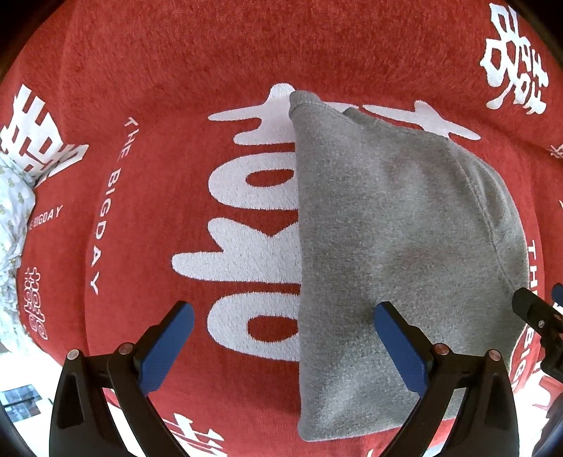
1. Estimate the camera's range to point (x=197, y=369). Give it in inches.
It's roughly 6.9 inches from the lens.
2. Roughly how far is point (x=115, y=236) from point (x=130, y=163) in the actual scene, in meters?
~0.116 meters
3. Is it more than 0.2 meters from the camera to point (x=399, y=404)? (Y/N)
N
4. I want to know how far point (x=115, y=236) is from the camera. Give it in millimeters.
Roughly 236 millimeters.
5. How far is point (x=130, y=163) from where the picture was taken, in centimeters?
Roughly 26.2 centimeters from the viewpoint.
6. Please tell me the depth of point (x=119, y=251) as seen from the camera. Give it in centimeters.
It's 22.8 centimeters away.
